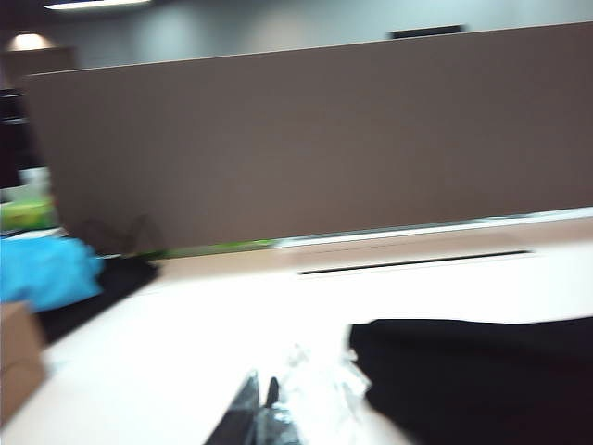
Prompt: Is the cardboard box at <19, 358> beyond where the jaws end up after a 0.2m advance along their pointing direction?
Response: yep

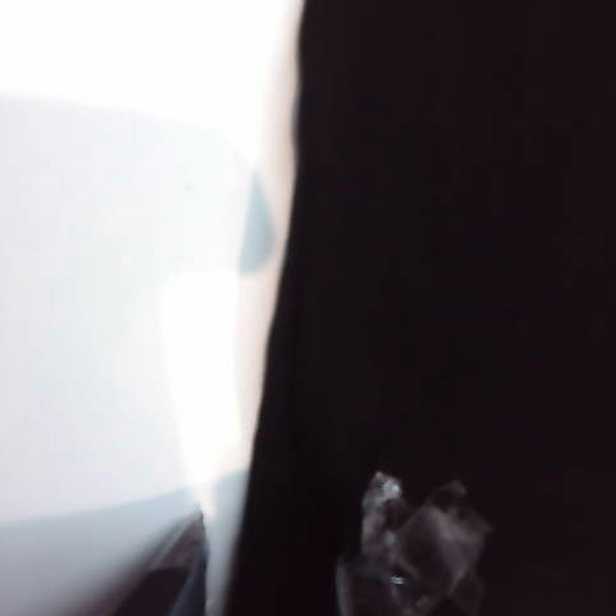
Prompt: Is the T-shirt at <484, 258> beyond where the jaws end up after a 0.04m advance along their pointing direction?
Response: yep

